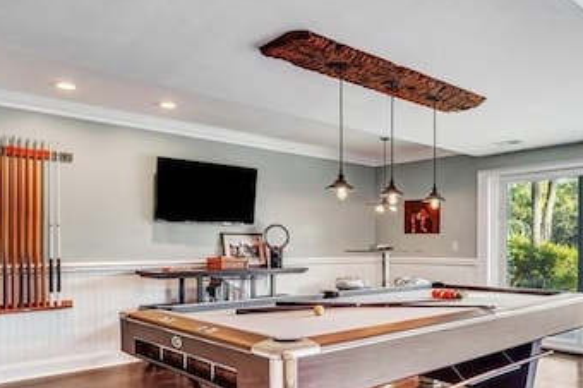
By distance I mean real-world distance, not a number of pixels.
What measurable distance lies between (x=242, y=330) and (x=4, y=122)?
3719 millimetres

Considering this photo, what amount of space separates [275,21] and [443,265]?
4521mm

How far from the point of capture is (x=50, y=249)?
5.01m

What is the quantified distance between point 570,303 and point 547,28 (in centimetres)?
189

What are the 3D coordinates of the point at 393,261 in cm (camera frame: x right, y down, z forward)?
(148, 98, 704)

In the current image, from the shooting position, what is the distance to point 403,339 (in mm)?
2106

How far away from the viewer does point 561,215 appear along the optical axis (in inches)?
208

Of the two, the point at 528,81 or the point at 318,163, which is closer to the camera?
the point at 528,81

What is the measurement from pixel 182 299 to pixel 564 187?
4320mm

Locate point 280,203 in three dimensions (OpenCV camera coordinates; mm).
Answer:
(-98, 134, 6457)

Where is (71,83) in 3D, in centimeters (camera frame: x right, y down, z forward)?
(-168, -85, 453)

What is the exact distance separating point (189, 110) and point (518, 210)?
12.6ft

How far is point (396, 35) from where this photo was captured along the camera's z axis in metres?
2.81

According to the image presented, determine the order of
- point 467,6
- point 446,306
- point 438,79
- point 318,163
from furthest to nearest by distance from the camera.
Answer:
point 318,163 > point 438,79 > point 446,306 > point 467,6

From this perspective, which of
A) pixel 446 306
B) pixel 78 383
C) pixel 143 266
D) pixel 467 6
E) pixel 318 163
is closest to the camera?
pixel 467 6

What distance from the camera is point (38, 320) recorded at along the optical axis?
4.92 metres

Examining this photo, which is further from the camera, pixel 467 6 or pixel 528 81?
pixel 528 81

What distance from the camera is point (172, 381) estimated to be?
455 centimetres

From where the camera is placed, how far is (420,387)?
3852mm

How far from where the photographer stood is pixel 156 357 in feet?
8.33

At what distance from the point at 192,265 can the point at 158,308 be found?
2655 mm

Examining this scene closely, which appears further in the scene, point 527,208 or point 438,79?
point 527,208

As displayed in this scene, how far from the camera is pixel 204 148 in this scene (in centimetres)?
594
